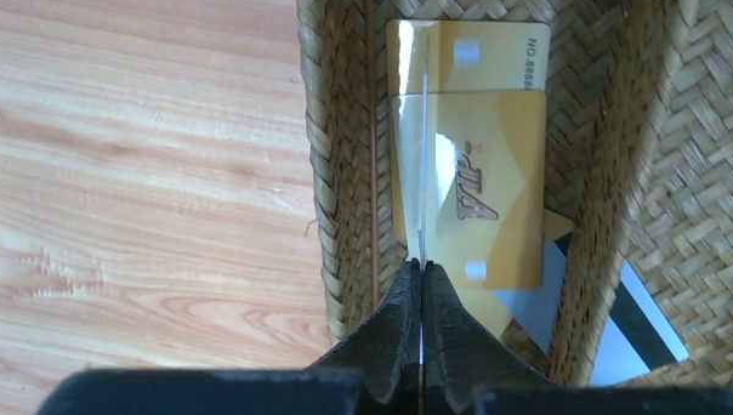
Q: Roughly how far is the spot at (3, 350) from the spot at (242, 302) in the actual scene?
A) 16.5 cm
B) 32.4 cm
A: A
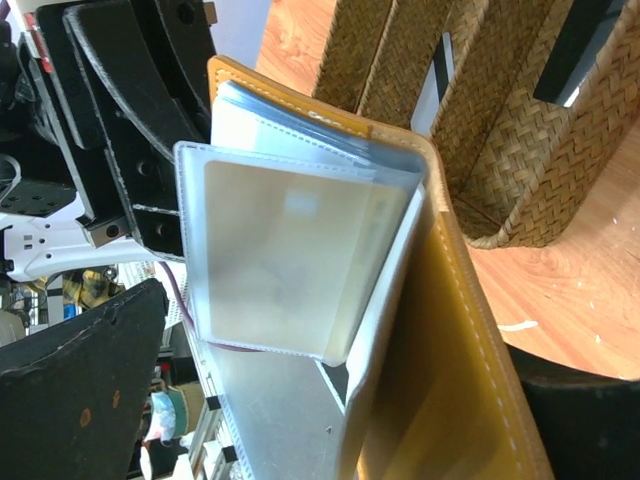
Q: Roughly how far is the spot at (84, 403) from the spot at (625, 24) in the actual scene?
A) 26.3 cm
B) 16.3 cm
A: A
